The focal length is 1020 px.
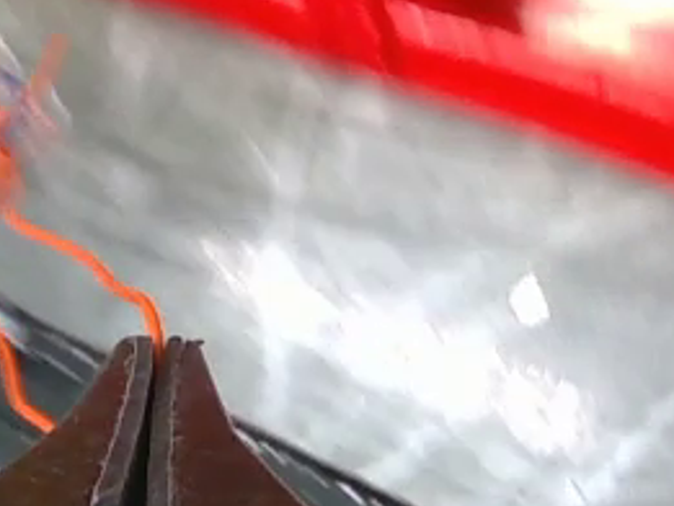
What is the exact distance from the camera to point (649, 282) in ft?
0.968

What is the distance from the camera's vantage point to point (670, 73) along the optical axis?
291 millimetres

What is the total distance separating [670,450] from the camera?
0.959 ft

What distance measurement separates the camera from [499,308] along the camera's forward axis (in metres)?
0.314

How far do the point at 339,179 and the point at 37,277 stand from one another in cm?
14.3

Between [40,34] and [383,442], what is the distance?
0.709ft

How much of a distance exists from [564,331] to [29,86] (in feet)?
0.774

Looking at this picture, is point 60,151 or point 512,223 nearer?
point 512,223

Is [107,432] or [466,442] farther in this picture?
[466,442]

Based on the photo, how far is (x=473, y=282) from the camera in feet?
1.044

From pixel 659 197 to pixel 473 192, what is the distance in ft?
0.175

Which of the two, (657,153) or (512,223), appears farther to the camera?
(512,223)

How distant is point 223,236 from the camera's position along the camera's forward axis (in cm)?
36.1

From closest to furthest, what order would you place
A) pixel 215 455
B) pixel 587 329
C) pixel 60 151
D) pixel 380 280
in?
pixel 215 455, pixel 587 329, pixel 380 280, pixel 60 151

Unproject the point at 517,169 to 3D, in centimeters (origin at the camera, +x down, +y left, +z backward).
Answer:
(-2.5, -5.3, -31.2)

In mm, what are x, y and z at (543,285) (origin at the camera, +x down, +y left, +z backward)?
(9, -59, -308)

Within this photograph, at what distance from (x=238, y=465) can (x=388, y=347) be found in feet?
0.780

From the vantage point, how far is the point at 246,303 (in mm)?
356

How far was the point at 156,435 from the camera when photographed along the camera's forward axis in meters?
0.103

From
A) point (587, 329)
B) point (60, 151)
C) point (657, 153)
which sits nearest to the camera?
point (657, 153)

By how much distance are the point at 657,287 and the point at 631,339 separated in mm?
16

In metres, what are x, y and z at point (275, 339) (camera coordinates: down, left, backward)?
(0.030, 0.022, -0.351)

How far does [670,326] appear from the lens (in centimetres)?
29.2
